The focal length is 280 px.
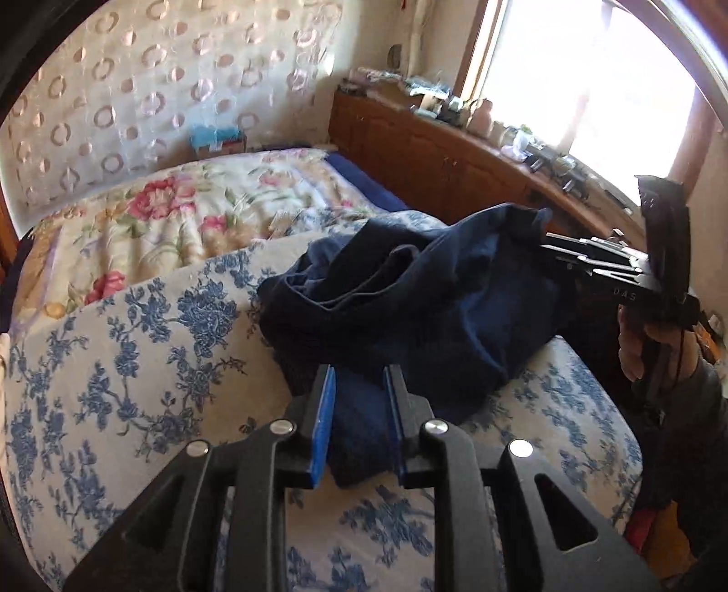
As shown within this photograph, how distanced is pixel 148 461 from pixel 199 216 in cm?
76.7

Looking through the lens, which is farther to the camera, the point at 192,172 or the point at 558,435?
the point at 192,172

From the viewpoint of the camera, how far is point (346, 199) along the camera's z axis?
0.91 metres

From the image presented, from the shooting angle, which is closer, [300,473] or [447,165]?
[300,473]

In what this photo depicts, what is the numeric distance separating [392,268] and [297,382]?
0.10 meters

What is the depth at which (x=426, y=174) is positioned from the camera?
4.422ft

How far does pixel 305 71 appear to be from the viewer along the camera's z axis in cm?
134.8

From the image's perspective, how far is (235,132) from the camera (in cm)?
135.8

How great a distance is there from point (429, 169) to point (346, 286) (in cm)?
136.6

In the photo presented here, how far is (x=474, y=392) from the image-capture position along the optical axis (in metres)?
0.18

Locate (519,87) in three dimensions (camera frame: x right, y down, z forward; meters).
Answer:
(0.950, -1.296, 1.107)

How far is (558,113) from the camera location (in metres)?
1.02

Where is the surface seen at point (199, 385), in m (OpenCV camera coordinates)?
(-0.109, 0.056, 0.158)

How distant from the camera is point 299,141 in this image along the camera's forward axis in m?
1.74

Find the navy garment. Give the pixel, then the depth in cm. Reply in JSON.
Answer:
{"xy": [410, 296], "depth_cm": 17.2}

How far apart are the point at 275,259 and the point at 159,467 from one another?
0.20 meters

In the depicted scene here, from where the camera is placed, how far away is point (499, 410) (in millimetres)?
195
